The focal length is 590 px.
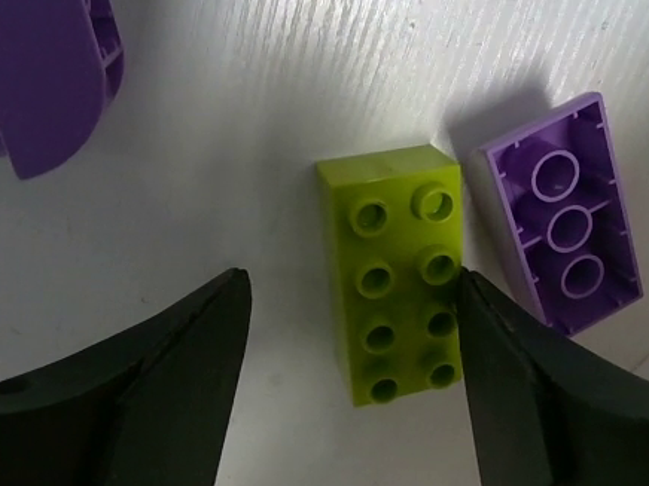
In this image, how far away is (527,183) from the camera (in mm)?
137

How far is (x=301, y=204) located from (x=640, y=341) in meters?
0.13

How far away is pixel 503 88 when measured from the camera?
147 millimetres

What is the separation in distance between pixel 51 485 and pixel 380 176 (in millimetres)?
89

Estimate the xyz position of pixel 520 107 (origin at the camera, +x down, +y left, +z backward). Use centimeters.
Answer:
(-3.6, -5.2, -15.0)

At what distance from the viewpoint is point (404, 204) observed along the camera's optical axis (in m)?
0.13

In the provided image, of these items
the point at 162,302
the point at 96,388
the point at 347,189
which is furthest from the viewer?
the point at 162,302

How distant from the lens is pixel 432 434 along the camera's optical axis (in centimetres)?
19.2

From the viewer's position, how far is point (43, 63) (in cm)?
9.7

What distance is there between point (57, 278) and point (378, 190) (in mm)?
80

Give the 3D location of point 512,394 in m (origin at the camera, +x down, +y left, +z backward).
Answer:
(0.023, -0.029, -0.089)

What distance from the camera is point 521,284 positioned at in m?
0.15

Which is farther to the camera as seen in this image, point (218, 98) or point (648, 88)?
point (648, 88)

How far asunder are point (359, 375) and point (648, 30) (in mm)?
121

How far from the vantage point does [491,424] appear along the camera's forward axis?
0.344ft

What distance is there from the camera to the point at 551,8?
14.1cm

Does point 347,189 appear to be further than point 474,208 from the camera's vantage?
No

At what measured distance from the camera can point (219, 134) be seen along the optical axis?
138mm

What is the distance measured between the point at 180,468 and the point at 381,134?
0.09 metres

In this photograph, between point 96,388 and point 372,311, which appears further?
point 372,311

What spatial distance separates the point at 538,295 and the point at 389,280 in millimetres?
46

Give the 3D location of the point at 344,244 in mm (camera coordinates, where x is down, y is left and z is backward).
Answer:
(0, -5, -134)

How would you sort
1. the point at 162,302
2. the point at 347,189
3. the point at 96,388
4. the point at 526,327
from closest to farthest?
the point at 96,388
the point at 526,327
the point at 347,189
the point at 162,302
